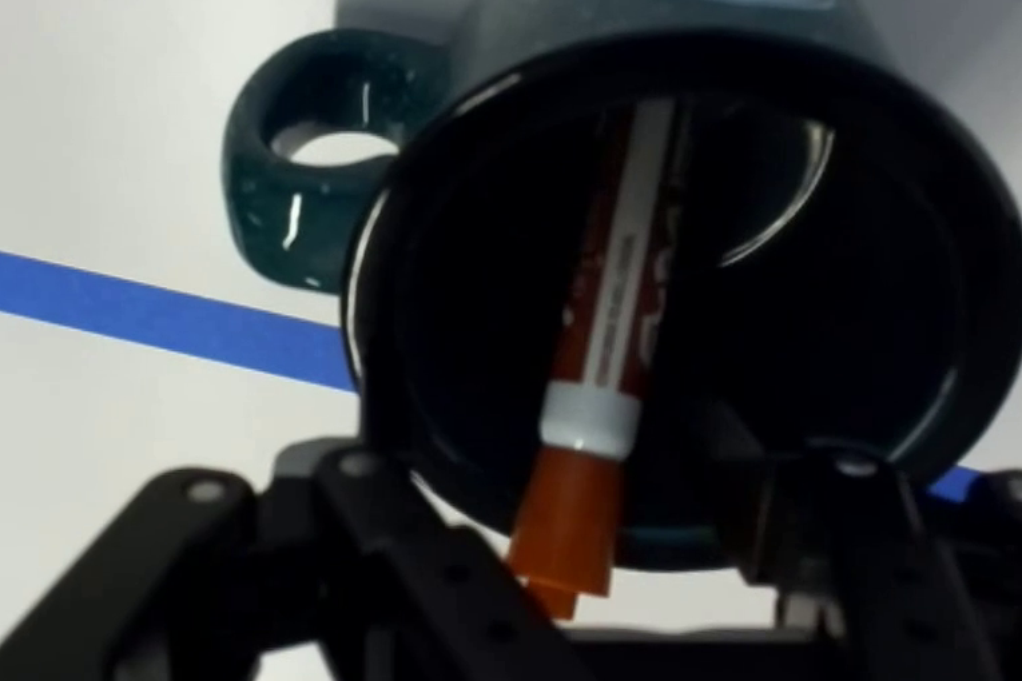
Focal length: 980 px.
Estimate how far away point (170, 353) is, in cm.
30.0
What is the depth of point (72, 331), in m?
0.303
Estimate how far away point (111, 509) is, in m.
0.350
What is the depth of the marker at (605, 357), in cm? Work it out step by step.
Real size ≈ 1.6 cm
Endpoints: (557, 347), (649, 366)
Apparent size = √((649 − 557)² + (366 − 347)²) = 94 px
Distance from the camera = focal length × real size / apparent size = 980 × 1.6 / 94 = 16.7 cm
